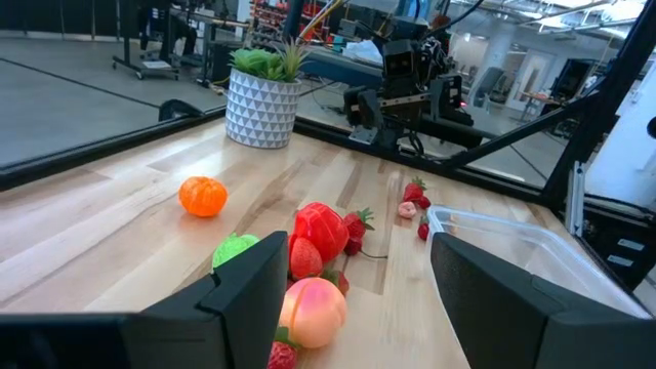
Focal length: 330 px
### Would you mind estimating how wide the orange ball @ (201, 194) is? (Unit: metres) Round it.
0.05 m

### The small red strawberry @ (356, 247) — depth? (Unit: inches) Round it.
15 in

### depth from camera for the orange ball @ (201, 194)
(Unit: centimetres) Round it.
37 cm

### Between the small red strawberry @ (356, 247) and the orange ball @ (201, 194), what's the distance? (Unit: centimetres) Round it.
19 cm

